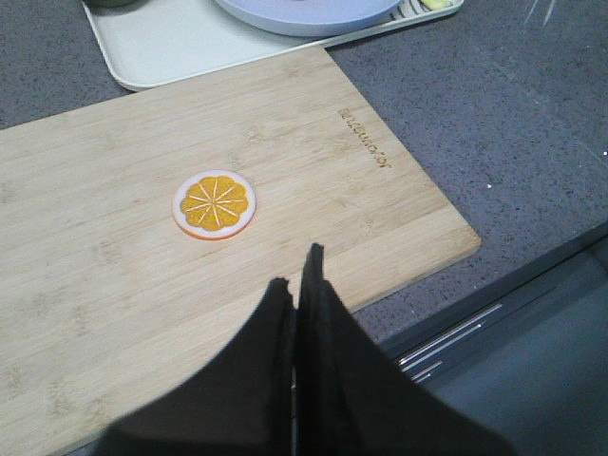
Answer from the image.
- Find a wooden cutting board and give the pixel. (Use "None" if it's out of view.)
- [114, 285]
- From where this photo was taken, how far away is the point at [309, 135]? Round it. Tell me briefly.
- The scene depth at the point at [309, 135] is 37 centimeters.
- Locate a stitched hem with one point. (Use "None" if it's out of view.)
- None
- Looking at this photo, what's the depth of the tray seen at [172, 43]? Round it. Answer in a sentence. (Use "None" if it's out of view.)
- The tray seen at [172, 43] lies at roughly 45 centimeters from the camera.
